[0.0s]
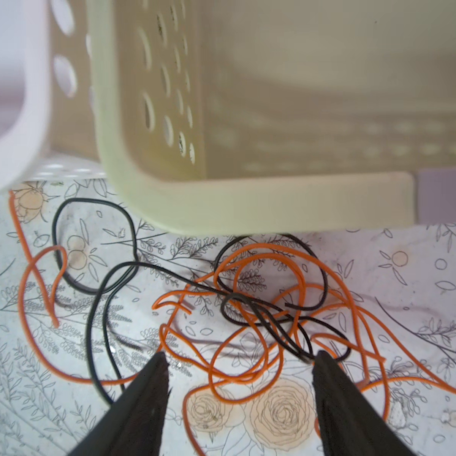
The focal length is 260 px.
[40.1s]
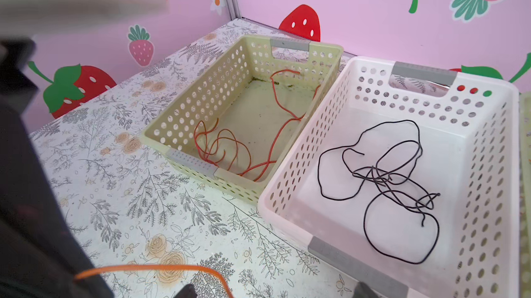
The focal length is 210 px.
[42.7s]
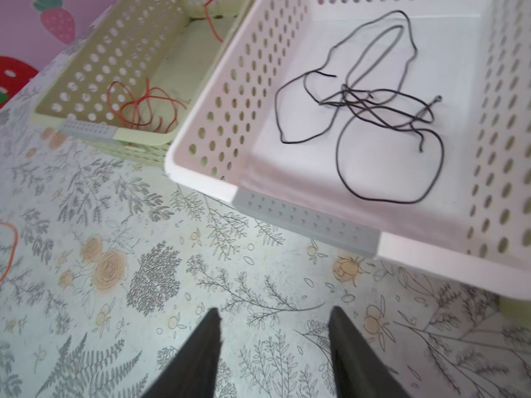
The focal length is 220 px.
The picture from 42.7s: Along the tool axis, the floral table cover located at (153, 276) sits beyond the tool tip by 10.1 centimeters.
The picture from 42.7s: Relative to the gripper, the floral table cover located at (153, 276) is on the left.
